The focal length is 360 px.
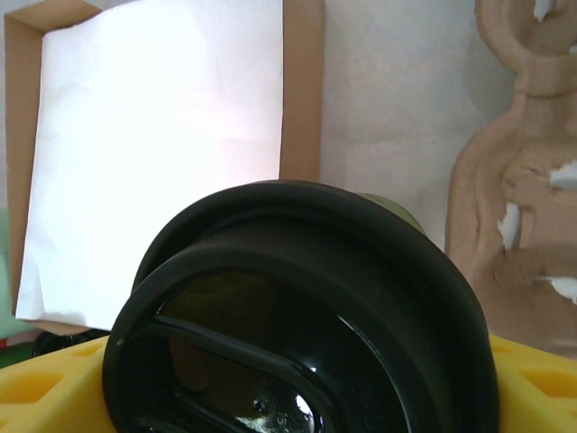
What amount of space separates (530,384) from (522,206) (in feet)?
0.445

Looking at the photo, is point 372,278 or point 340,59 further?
point 340,59

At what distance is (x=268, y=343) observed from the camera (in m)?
0.068

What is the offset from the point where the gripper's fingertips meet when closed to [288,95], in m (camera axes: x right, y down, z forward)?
(0.000, -0.094, 0.078)

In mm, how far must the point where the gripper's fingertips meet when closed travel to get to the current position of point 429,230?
128

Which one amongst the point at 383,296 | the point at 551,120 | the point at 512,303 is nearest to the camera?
the point at 383,296

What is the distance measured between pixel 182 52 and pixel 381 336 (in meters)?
0.195

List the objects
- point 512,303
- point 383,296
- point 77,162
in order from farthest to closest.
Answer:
point 77,162 > point 512,303 > point 383,296

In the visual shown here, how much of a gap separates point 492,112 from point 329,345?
0.167 meters

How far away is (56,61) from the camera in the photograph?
247 millimetres

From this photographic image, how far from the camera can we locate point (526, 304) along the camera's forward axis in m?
0.172

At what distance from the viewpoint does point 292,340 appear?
0.216 feet

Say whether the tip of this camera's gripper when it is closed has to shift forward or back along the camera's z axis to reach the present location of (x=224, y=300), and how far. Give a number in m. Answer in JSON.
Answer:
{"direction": "back", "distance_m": 0.024}

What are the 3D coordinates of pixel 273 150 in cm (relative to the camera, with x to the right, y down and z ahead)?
(-0.5, -3.4, 18.1)

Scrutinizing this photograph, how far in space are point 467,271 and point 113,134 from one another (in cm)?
21.5

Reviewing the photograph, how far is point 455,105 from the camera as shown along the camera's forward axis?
183 mm

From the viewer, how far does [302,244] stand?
6.6 centimetres

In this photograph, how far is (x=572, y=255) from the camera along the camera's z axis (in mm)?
165

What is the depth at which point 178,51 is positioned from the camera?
0.655 feet

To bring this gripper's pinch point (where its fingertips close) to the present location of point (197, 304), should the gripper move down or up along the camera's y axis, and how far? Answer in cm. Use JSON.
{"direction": "up", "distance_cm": 1.8}

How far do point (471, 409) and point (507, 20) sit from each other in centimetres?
14.1

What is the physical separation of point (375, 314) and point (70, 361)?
6.4cm

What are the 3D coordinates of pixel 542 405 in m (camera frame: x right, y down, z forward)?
(0.042, 0.031, 0.057)

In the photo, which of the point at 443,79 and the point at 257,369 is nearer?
the point at 257,369

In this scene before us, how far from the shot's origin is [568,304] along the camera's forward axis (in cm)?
16.5

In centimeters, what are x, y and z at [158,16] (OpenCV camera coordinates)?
(-7.3, -11.6, 20.3)

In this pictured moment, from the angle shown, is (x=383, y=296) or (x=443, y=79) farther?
(x=443, y=79)
